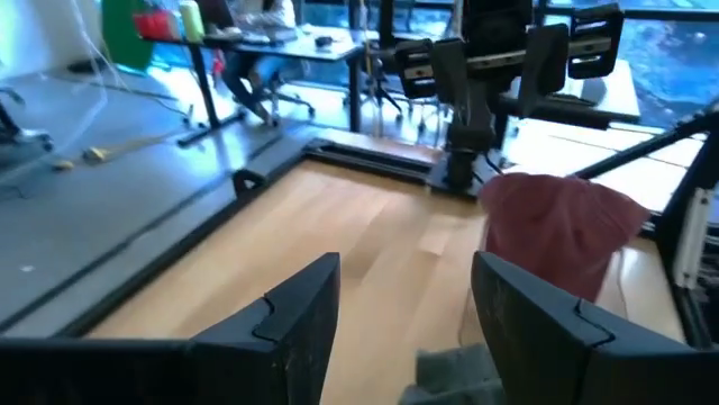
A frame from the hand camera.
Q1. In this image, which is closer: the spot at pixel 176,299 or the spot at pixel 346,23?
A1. spot at pixel 176,299

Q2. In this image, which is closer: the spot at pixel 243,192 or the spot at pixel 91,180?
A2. spot at pixel 243,192

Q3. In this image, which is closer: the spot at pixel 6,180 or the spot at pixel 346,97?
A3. spot at pixel 6,180

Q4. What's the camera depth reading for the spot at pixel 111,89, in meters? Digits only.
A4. 4.09

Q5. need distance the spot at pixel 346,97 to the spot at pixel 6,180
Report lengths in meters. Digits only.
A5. 2.76

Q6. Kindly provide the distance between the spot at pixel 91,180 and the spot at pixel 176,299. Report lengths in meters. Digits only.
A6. 2.56

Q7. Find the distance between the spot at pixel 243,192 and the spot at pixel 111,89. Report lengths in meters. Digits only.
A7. 4.44

